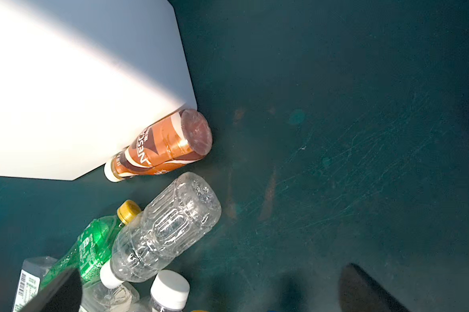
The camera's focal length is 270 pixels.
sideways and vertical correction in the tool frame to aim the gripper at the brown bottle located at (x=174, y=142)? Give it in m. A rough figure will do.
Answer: left 0.03 / down 0.06
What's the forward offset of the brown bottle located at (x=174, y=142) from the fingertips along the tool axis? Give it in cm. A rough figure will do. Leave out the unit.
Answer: 19
